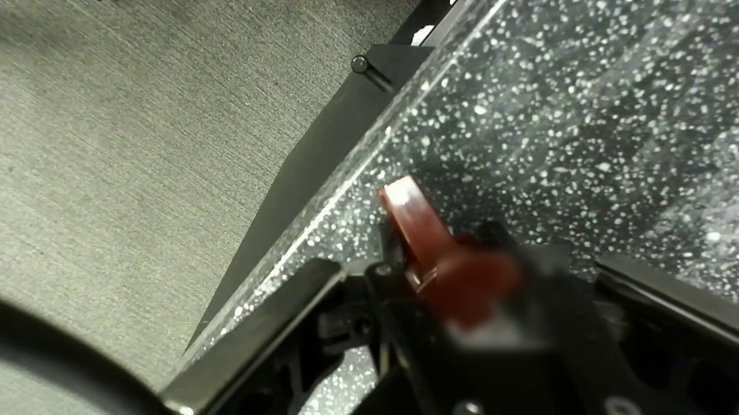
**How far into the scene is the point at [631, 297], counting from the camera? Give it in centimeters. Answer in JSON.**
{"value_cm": 11.6}

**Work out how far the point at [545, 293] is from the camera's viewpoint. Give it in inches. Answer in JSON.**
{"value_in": 4.2}

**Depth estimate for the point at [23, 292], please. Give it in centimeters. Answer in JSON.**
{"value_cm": 113.3}

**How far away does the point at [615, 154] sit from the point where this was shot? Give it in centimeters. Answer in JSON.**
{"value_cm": 15.8}

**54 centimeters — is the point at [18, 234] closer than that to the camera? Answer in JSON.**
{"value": false}

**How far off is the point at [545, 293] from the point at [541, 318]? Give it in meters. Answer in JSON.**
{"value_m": 0.011}

